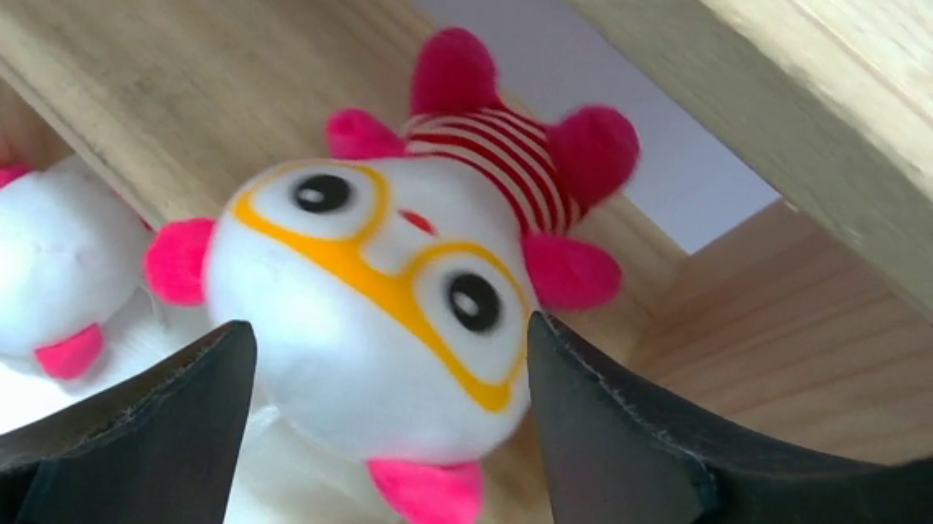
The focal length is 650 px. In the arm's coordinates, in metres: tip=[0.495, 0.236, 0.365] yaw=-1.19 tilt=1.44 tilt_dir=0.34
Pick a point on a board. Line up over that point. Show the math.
Board: at (82, 31)
Spot straight below the gripper: (354, 381)
Offset right in the picture ≈ -0.120 m
Offset up in the picture ≈ 0.180 m
Picture right, in the arm's axes = (cos(yaw), sin(yaw)) = (cos(-1.19), sin(-1.19)) = (0.372, -0.928)
Picture up, in the arm's axes = (-sin(yaw), cos(yaw)) = (0.928, 0.372)
Move = offset right × picture right + offset up × picture up = -0.120 × (0.372, -0.928) + 0.180 × (0.928, 0.372) = (0.122, 0.178) m
New position = tip + move = (0.495, 0.236) + (0.122, 0.178) = (0.617, 0.414) m
Length of the move = √(0.122² + 0.178²) = 0.216 m
Lined up before moving (within 0.02 m)? 0.216 ≥ 0.02, so no
